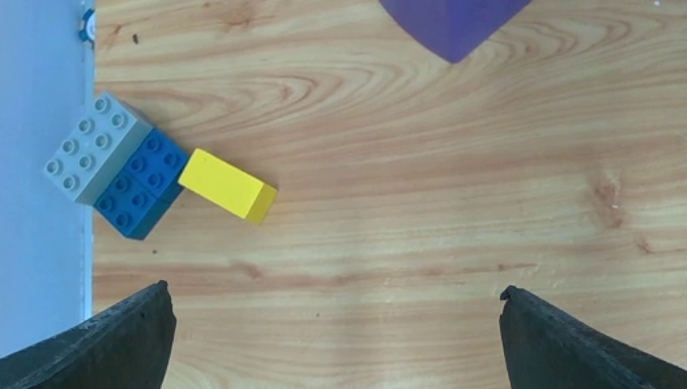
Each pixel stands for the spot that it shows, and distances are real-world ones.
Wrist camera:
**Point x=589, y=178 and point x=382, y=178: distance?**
About 117mm apart.

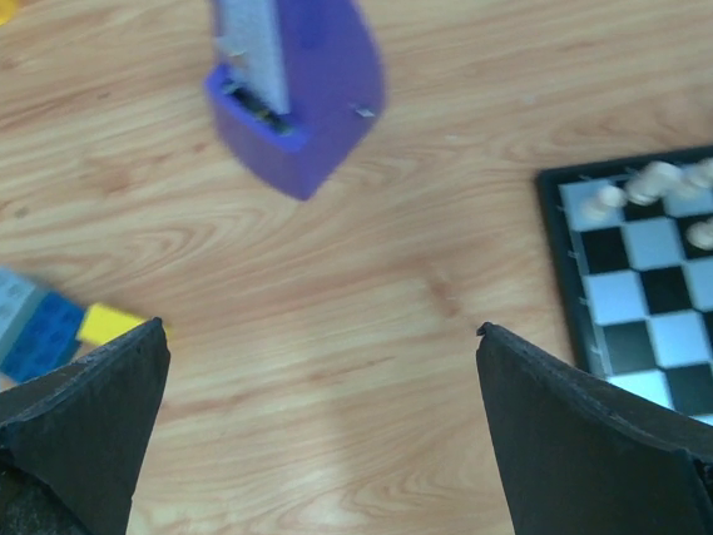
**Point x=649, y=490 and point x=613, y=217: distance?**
About 330mm apart.

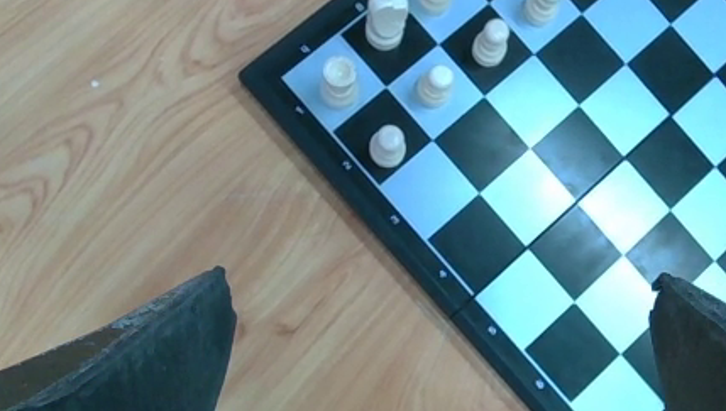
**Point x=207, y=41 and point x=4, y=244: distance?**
About 125mm apart.

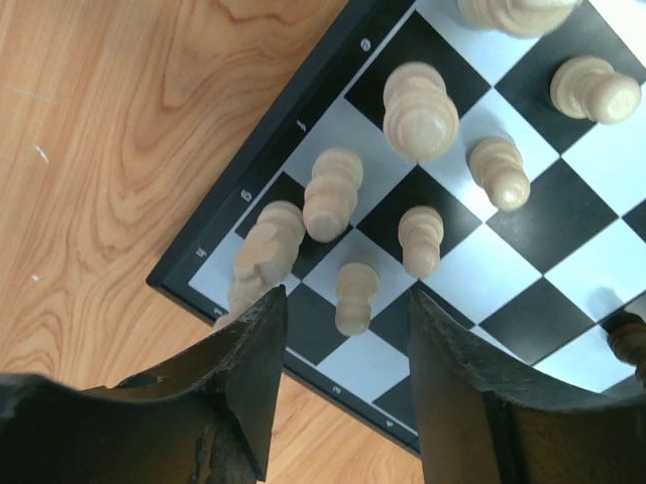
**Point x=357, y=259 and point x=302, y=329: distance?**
About 42mm apart.

